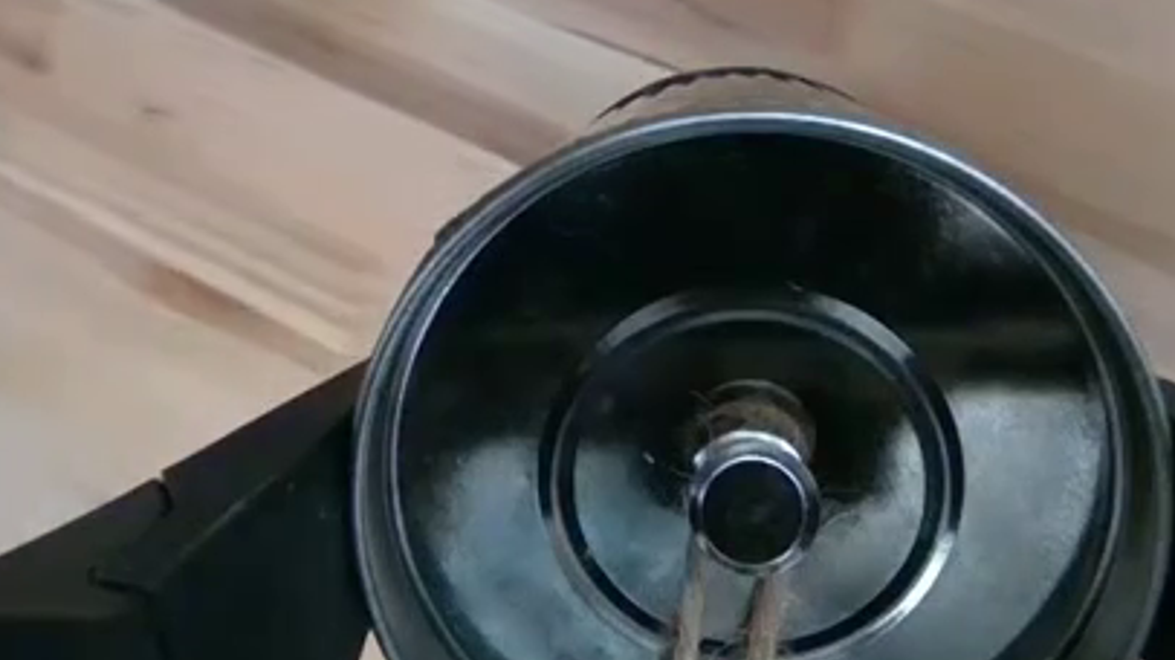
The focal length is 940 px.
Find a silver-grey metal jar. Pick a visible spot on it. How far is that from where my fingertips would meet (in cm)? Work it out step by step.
Where the fingertips would meet: at (749, 391), depth ~ 10.9 cm
Silver-grey metal jar: at (753, 241), depth ~ 8.5 cm
Ahead = object depth - fingertip depth = 8.5 - 10.9 = -2.4 cm
Right of the fingertips ~ -0.2 cm
Down from the fingertips ~ -1.8 cm
Total distance = sqrt(ahead**2 + right**2 + down**2) = sqrt((-2.4)**2 + (-0.2)**2 + (-1.8)**2) = 3.0 cm
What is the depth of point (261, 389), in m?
0.345
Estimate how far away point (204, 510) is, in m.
0.067
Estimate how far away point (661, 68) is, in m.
0.281
